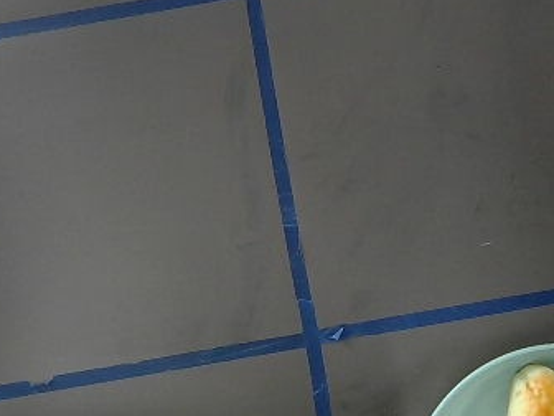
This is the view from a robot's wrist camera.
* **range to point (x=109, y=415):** 506mm
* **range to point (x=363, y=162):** 516mm
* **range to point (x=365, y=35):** 520mm
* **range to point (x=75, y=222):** 514mm
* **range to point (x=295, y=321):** 510mm
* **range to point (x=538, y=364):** 496mm
